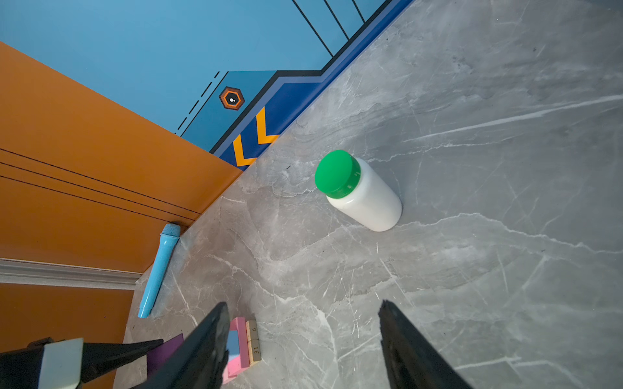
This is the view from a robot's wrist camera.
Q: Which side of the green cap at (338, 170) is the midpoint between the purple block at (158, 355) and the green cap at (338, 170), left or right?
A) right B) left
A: B) left
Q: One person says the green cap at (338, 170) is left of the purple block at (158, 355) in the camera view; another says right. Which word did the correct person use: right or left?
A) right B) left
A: A) right
